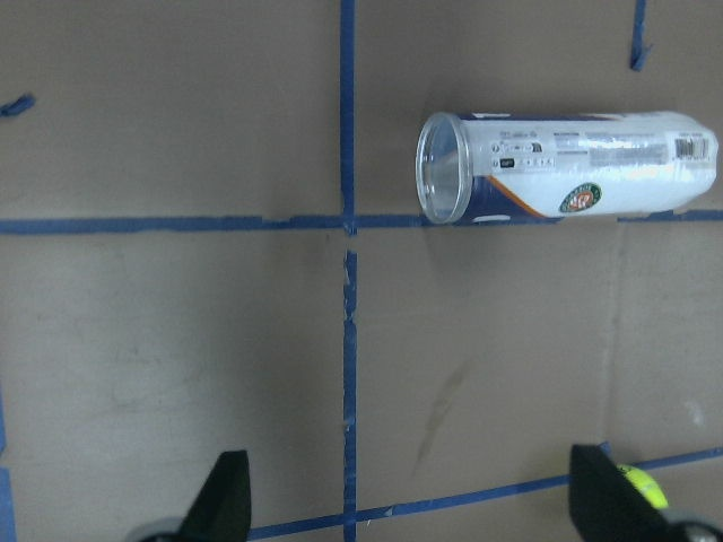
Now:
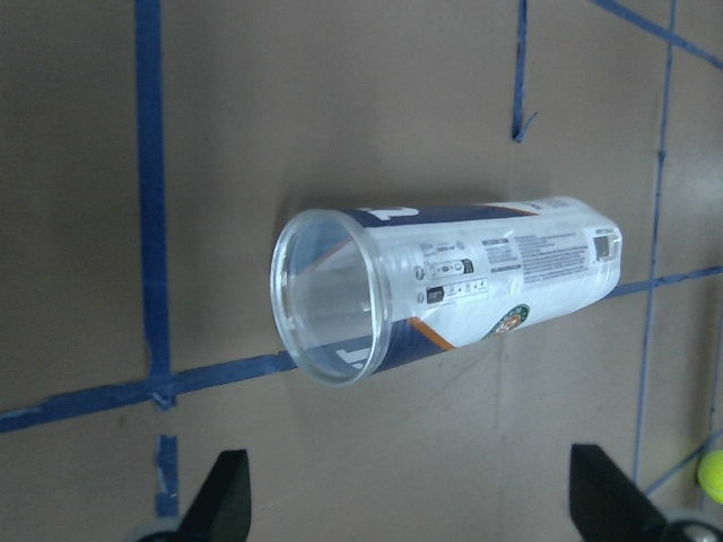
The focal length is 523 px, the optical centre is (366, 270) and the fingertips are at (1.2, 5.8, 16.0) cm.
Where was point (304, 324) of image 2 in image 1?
[435, 191]
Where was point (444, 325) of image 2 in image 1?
[516, 185]
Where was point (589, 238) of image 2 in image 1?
[669, 139]
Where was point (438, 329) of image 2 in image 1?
[511, 187]
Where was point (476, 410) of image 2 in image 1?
[586, 290]
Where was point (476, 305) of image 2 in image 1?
[545, 175]
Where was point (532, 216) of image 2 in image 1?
[613, 120]
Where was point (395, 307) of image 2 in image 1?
[475, 168]
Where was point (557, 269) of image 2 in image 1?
[627, 159]
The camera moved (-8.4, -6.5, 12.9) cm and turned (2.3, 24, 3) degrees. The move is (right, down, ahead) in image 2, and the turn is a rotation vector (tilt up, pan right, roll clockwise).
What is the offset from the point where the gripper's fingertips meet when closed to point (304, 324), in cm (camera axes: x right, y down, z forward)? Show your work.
In image 1: (435, 191)
Lens distortion: small
Without the rotation = (435, 191) rotated by (-2.3, -24, -3) degrees = (208, 213)
Shift in y = 213 − 324 = -111 px
Pixels from centre = 213 − 270 = -57 px
Depth = (focal length × move down − pixels from centre × move ahead) / shift = (523 × (-6.5) − (-57) × 12.9) / (-111) = (-3399.5 − (-735.3)) / (-111) = -2664.2 / (-111) = 24.0 cm
Right of the camera = (x − centre x) × depth / focal length = (304 − 366) × 24.0 / 523 = -2.8 cm
Down from the camera = (y − centre y) × depth / focal length = (324 − 270) × 24.0 / 523 = 2.5 cm
Offset = (right, down, depth) − fingertips = (-2.8, 2.5, 24.0) − (1.2, 5.8, 16.0) = (-4.0, -3.3, 8.0) cm
Between the fingers? no
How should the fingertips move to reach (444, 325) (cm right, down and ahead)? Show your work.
In image 1: (516, 185)
Lens distortion: small
Without the rotation = (516, 185) rotated by (-2.3, -24, -3) degrees = (288, 207)
Shift in x = 288 − 444 = -156 px
Pixels from centre = 288 − 366 = -78 px
Depth = (focal length × move right − pixels from centre × move ahead) / shift = (523 × (-8.4) − (-78) × 12.9) / (-156) = (-4393.2 − (-1006.2)) / (-156) = -3387 / (-156) = 21.7 cm
Right of the camera = (x − centre x) × depth / focal length = (444 − 366) × 21.7 / 523 = 3.2 cm
Down from the camera = (y − centre y) × depth / focal length = (325 − 270) × 21.7 / 523 = 2.3 cm
Offset = (right, down, depth) − fingertips = (3.2, 2.3, 21.7) − (1.2, 5.8, 16.0) = (2.0, -3.5, 5.7) cm
Between the fingers? no
